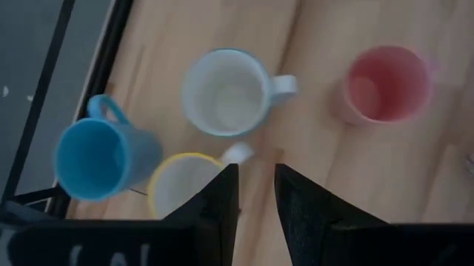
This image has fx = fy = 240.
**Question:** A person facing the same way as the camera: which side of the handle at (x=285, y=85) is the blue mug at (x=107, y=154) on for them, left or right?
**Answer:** left

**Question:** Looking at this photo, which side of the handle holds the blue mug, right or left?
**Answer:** left

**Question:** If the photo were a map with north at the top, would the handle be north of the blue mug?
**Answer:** yes

